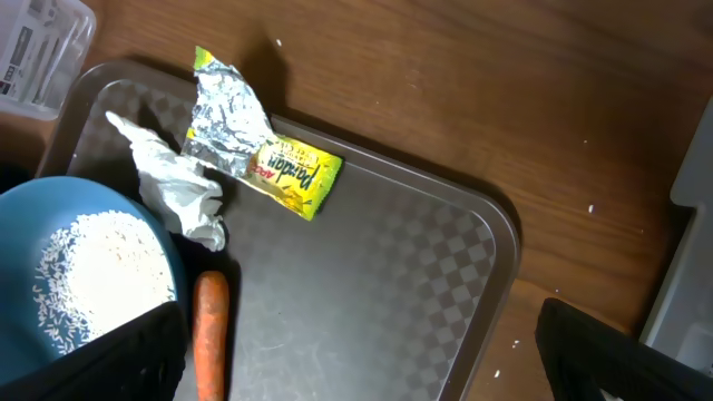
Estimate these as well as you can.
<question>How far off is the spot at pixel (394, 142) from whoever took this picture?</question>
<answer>30.1 cm</answer>
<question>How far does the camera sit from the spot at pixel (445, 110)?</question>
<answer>29.7 cm</answer>
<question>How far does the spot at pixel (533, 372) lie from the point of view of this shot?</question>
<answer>28.2 cm</answer>
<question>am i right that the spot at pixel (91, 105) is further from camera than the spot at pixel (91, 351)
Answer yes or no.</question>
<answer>Yes</answer>
